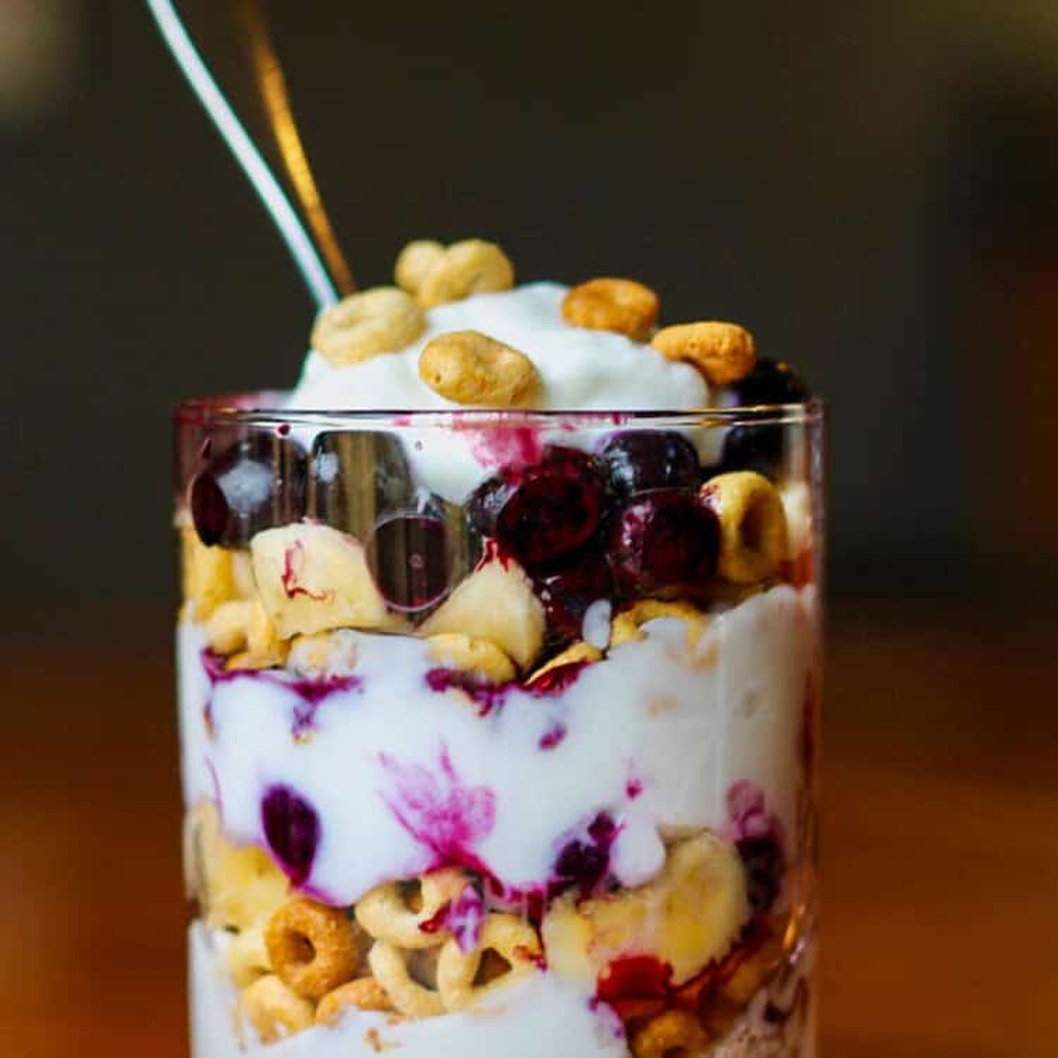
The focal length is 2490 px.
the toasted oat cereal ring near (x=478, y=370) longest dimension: 1.4 centimetres
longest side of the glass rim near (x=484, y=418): 7.5 centimetres
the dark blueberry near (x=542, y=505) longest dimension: 1.5 centimetres
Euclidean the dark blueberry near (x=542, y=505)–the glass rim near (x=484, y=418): 1.2 centimetres
